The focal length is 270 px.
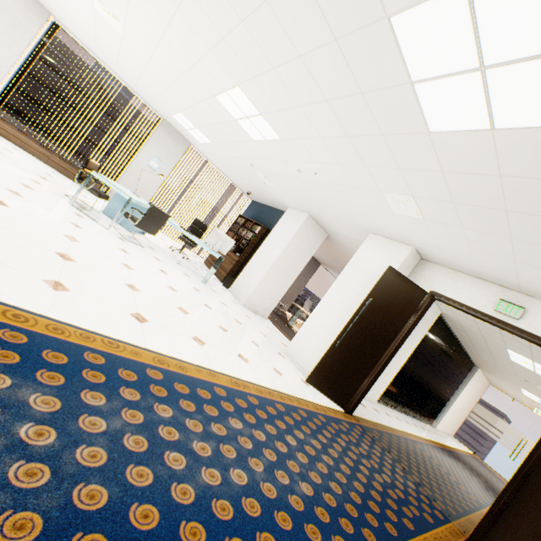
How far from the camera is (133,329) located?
2.46m

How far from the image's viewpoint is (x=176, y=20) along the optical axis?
339 centimetres

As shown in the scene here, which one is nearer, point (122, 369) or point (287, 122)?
point (122, 369)

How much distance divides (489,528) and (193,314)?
14.0 ft

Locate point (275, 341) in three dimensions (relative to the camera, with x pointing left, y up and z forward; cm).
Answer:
(-12, -156, 599)

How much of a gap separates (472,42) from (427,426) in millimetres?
11722

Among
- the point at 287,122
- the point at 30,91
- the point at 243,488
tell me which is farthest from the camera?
the point at 30,91

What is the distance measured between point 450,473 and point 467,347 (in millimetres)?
4868

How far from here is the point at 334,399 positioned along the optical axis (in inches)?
181

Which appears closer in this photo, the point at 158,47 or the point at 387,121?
the point at 387,121

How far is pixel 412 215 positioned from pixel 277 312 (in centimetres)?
786

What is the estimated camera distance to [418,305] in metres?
4.59

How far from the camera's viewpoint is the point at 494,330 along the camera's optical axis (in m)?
5.86

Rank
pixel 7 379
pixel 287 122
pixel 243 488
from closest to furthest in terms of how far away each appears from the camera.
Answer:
1. pixel 7 379
2. pixel 243 488
3. pixel 287 122

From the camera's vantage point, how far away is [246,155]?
6273mm

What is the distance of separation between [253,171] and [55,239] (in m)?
4.92

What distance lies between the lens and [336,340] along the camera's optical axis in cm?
461

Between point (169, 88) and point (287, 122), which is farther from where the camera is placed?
point (169, 88)

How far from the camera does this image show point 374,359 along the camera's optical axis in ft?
15.0

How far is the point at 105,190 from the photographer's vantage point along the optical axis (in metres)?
8.41

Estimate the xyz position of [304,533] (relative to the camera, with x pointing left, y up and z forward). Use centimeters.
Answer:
(-21, -158, 163)

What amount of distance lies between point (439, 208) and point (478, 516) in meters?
4.79

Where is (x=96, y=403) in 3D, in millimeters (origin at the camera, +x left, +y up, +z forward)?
(956, -733, 1488)
